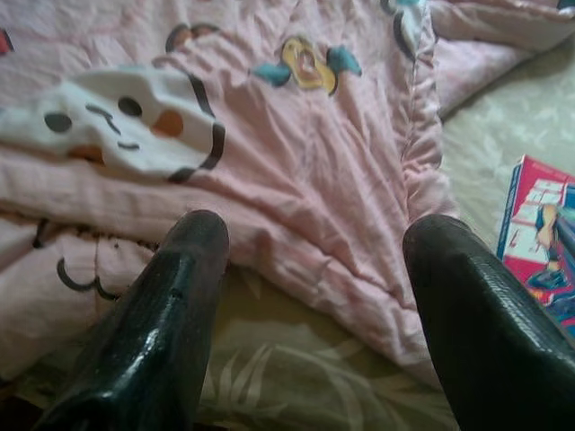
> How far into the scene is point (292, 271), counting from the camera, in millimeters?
About 275 mm
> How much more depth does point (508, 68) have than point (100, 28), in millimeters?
About 100 mm
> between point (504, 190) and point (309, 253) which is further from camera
Point (504, 190)
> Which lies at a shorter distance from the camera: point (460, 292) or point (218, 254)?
Point (460, 292)
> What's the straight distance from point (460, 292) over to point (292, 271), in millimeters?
About 208 mm
